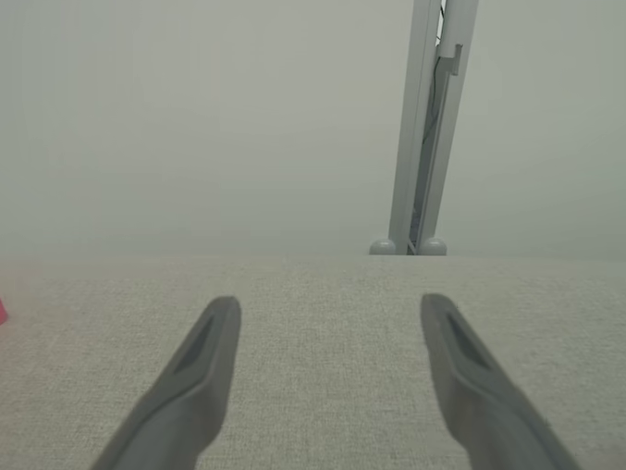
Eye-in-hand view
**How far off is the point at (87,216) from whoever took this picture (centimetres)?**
Somewhere near 66.8 cm.

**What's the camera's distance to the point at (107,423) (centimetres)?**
It's about 20.9 cm away.

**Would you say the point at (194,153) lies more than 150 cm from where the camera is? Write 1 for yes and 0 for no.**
0

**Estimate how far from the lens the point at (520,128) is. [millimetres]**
I'd estimate 597 mm.

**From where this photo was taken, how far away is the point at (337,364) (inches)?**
The camera is 9.6 in from the point at (337,364).

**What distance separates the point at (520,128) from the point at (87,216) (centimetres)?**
Roughly 60.9 cm in a straight line.

